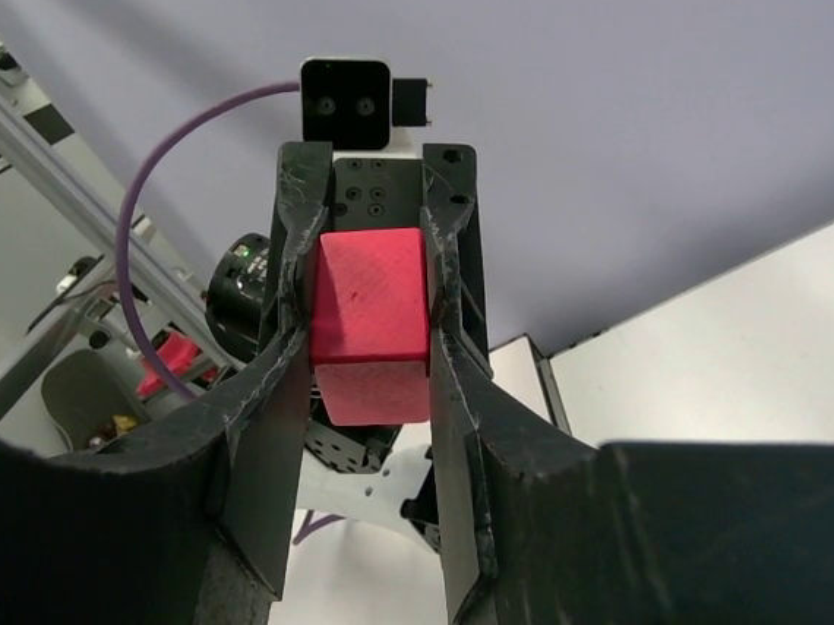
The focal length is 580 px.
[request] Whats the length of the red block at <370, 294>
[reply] Around 2.2 inches
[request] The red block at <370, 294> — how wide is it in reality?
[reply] Around 1.1 inches
